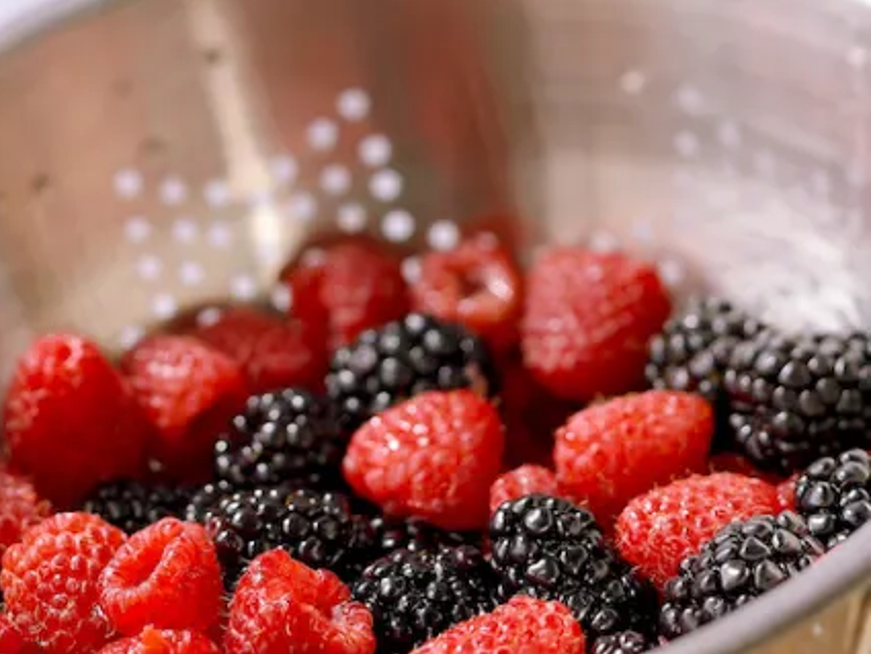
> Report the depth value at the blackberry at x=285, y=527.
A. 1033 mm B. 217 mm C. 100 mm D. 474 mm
D. 474 mm
